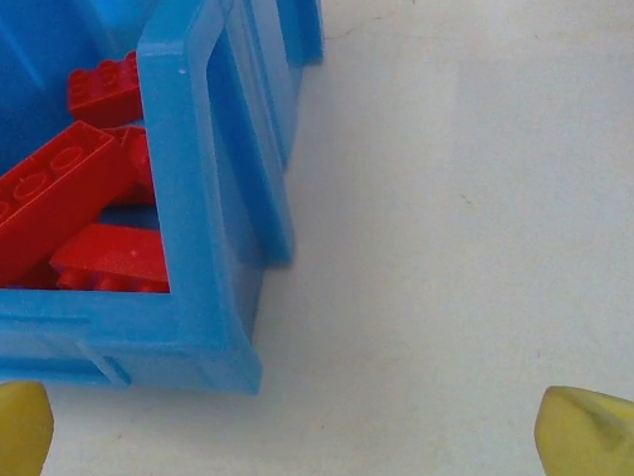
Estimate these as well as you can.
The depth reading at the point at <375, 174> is 22 cm.
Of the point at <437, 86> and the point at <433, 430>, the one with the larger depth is the point at <437, 86>.
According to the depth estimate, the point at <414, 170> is 22 cm from the camera.
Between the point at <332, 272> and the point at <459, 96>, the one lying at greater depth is the point at <459, 96>.
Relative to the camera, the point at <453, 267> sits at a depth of 18 cm.
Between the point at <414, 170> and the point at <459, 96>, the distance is 5 cm.
